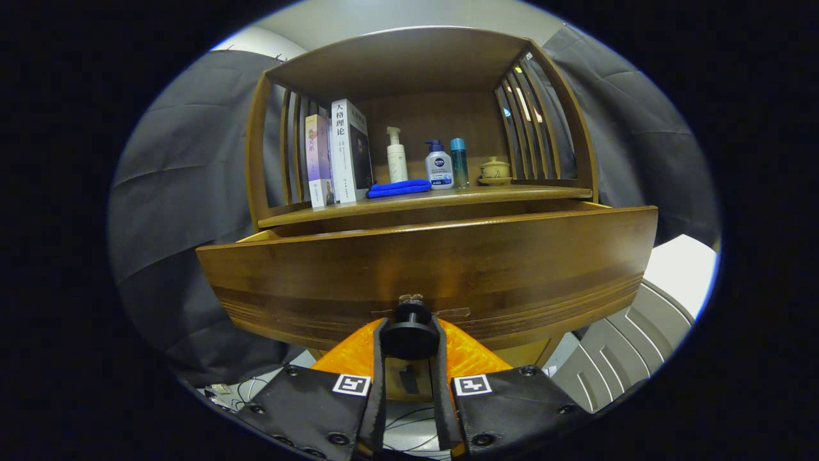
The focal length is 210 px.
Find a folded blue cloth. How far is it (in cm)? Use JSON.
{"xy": [400, 187], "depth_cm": 43.4}
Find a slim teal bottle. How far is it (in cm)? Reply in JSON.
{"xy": [459, 162], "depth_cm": 46.7}
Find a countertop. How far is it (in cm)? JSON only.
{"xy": [486, 193], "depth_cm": 24.5}
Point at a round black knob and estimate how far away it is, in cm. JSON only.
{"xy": [410, 336], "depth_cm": 10.9}
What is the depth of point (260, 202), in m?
0.288
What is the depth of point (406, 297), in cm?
14.3
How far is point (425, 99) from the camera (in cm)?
50.8
